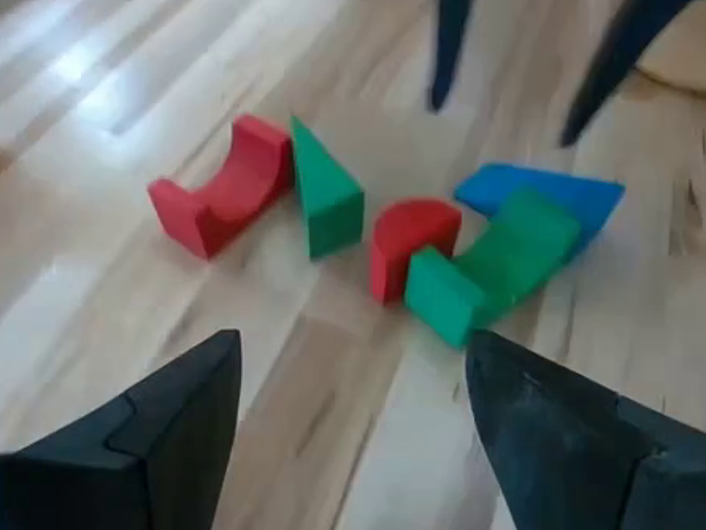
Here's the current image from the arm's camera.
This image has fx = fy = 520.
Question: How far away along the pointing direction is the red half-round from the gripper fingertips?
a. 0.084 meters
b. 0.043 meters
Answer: a

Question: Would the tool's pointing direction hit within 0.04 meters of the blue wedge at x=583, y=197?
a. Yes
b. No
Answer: b

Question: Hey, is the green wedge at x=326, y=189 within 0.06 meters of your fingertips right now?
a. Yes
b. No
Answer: b

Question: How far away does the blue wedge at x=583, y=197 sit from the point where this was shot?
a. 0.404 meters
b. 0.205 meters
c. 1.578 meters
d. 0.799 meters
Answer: b

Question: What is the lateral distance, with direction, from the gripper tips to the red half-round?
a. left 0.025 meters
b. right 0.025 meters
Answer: b

